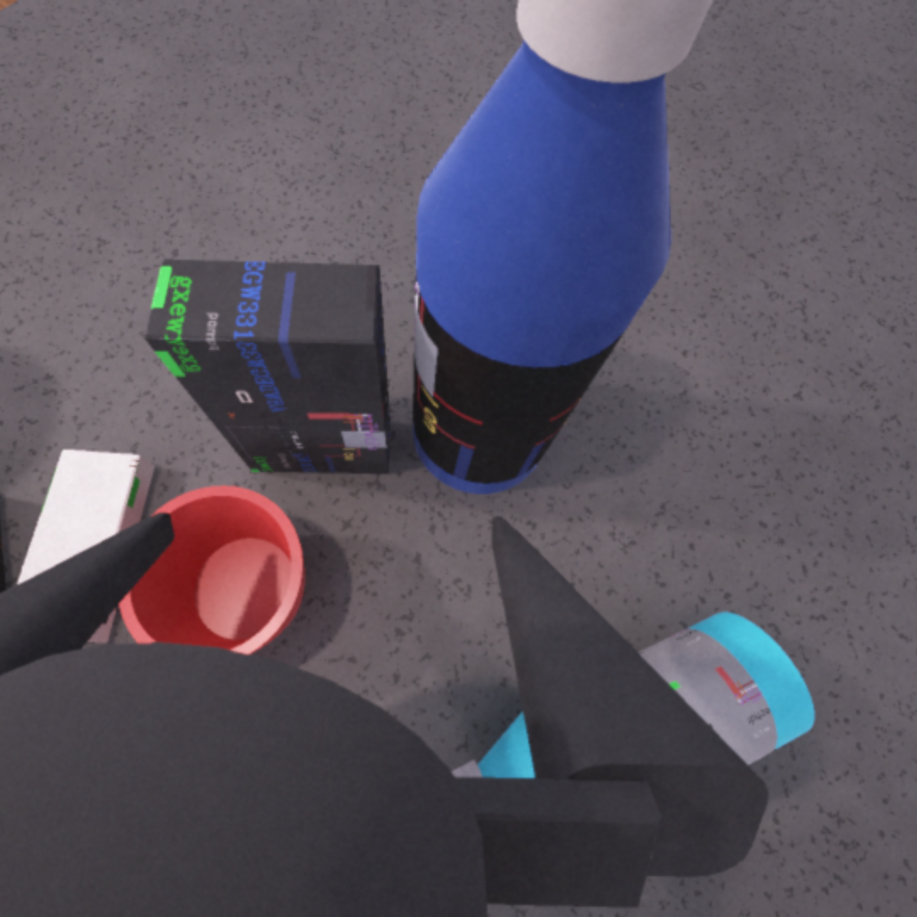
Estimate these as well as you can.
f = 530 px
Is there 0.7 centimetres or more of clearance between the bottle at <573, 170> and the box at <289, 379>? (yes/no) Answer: Yes
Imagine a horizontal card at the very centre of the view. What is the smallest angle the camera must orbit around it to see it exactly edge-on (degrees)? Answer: 68
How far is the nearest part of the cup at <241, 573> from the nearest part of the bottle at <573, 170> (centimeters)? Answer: 6.1
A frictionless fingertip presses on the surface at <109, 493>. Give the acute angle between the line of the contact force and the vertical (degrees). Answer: 0
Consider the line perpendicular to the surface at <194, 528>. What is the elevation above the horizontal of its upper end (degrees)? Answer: 9
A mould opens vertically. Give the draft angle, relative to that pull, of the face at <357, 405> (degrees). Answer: 0
